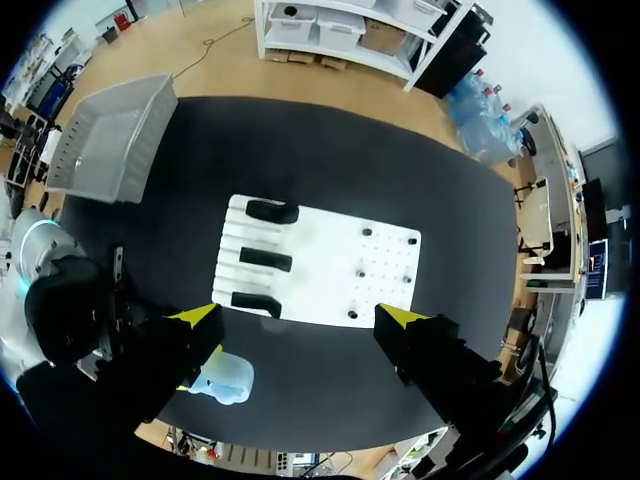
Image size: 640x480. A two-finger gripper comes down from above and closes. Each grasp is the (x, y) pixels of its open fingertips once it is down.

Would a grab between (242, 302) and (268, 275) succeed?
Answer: No

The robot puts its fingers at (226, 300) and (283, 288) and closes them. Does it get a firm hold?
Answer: Yes

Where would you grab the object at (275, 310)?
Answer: [[255, 314], [260, 286]]

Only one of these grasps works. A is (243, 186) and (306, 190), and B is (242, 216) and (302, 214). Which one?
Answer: B

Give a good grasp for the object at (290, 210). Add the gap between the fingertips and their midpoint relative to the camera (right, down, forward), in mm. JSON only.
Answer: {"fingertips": [[268, 231], [275, 198]], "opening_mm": 46, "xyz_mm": [-46, -25, 278]}

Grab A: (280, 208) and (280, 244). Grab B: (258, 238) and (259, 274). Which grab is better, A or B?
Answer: B

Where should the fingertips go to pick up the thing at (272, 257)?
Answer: [[263, 273], [269, 243]]

